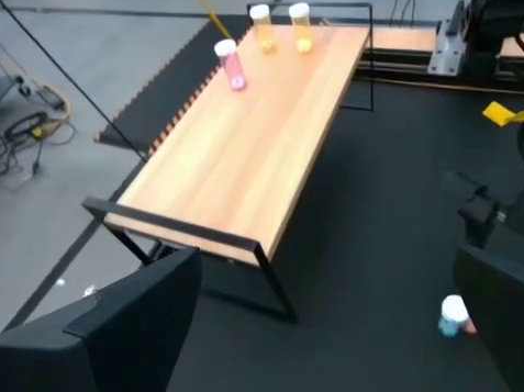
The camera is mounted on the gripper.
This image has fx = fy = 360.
Side of the pink shelf bottle at (225,47) with respect to the end effector: left or right?
1: left
2: right
=> 1: left
How far to the side of the end effector does the white-capped yellow bottle at (301,13) lie?
=> 1.0 centimetres to the left
Going 20 centimetres along the direction the fingers point: short of the white-capped yellow bottle at (301,13) still?
1: No
2: Yes
=> 2: Yes
What's the image-vertical offset of the white-capped yellow bottle at (301,13) from the gripper's line in the wrist camera?
1: 12.5 centimetres down
2: 12.5 centimetres up
=> 2: 12.5 centimetres up
What's the depth to the pink shelf bottle at (225,47)?
1: 44.1 centimetres
2: 67.8 centimetres
=> 1: 44.1 centimetres
Do the fingers need to come up or go down in the wrist cam's view to aim at the pink shelf bottle at (225,47)?
1: up
2: down
=> 1: up
